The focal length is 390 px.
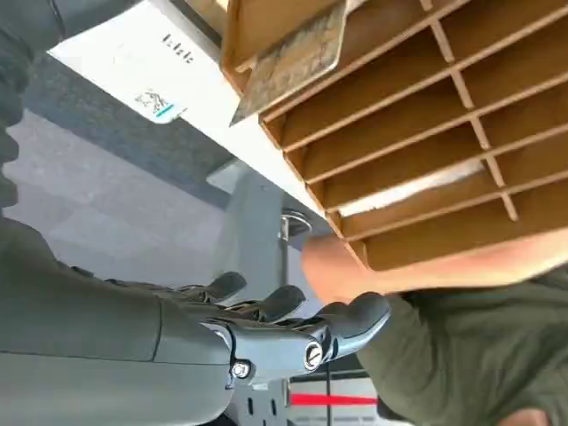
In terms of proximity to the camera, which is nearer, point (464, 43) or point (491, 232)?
point (464, 43)

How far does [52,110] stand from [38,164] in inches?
13.18

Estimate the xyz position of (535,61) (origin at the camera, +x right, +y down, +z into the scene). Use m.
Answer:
(0.120, -0.072, 0.185)

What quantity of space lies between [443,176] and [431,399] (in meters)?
0.498

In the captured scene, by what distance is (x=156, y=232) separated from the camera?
2005mm

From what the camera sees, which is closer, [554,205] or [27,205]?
[554,205]

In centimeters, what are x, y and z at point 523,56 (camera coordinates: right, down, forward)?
(11.7, -7.7, 19.0)

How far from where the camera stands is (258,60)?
0.202m

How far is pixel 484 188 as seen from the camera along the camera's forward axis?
223mm

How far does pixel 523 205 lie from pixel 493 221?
0.019 m

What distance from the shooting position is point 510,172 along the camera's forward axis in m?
0.218

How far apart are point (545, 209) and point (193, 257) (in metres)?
2.184

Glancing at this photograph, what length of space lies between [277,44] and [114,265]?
243.3cm

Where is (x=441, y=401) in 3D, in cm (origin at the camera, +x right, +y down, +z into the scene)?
(24.6, 29.5, 60.0)

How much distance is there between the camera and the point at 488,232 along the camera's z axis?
0.780 feet

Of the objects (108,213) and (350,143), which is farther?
(108,213)

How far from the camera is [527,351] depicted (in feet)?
2.165

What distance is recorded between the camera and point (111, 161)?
1505 millimetres

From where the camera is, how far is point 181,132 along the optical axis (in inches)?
54.53

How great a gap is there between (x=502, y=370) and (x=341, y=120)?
619 millimetres

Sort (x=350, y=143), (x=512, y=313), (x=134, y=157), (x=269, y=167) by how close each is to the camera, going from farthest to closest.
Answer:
1. (x=134, y=157)
2. (x=512, y=313)
3. (x=269, y=167)
4. (x=350, y=143)

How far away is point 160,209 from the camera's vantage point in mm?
1806

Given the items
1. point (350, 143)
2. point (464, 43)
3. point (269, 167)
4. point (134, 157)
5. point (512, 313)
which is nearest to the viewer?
point (464, 43)
